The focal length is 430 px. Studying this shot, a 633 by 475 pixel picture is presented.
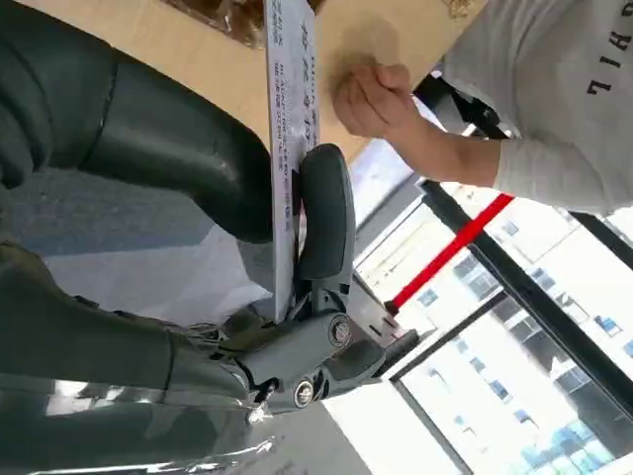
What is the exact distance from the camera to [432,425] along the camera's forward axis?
3557 mm

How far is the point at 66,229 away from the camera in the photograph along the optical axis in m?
1.469

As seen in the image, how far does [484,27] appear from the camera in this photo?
0.830 m

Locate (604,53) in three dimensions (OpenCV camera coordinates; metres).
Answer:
(0.467, -0.298, 0.700)

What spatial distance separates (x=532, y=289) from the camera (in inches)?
122.89

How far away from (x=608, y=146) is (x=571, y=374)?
2949mm

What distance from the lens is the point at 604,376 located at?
284.5 cm

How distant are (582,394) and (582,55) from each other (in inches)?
120.68

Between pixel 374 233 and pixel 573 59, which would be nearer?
pixel 573 59

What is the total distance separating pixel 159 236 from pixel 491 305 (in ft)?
8.588

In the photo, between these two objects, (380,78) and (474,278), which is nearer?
(380,78)

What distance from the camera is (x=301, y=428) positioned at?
308.6 cm

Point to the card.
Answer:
(291,119)

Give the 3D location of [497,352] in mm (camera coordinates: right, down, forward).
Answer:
(1415, 901, 3351)

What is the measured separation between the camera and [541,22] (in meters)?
0.768

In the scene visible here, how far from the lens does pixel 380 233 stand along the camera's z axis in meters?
3.490

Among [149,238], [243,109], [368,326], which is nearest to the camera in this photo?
[243,109]

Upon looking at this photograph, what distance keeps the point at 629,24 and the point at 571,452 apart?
3.320 meters
